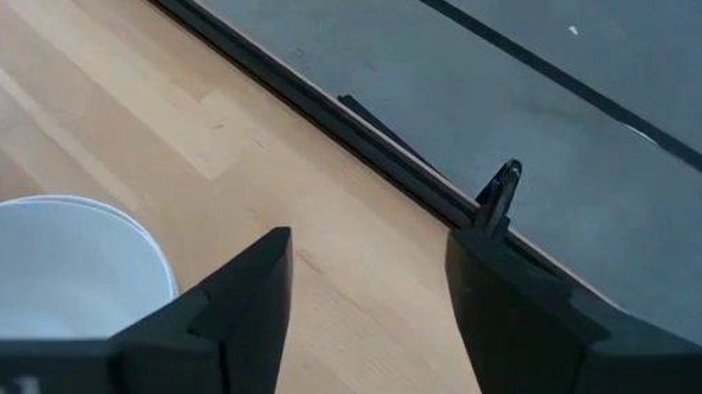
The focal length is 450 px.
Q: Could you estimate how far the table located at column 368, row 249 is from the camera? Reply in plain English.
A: Approximately 35.2 cm.
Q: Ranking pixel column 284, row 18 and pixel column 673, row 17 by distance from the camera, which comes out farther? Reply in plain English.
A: That would be pixel column 673, row 17.
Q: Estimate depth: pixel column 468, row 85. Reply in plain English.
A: 160.7 cm.
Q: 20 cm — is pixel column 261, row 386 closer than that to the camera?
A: yes
